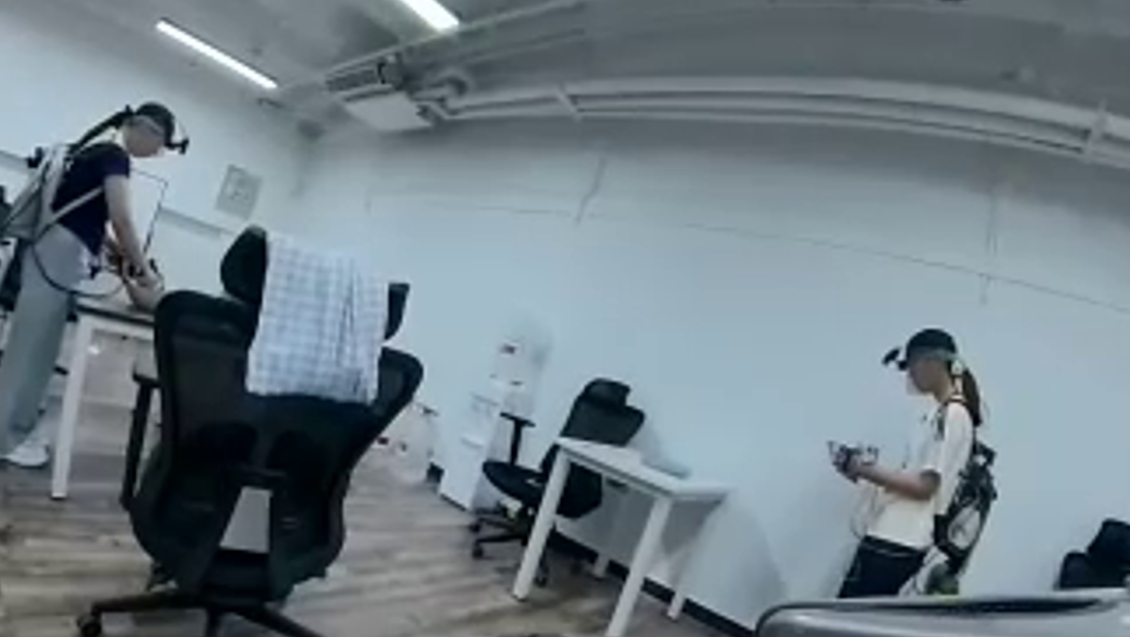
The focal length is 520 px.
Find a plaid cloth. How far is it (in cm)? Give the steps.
Location: (320, 337)
Edge pixels: (308, 392), (331, 254)
Size in the image = √((331 - 308)² + (392 - 254)²) = 140 px
Real size ≈ 21.4 cm
Depth = focal length × real size / size in the image = 520 × 21.4 / 140 = 79.5 cm
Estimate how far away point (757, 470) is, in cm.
252.5
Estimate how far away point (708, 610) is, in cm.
250.4
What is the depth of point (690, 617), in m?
2.54
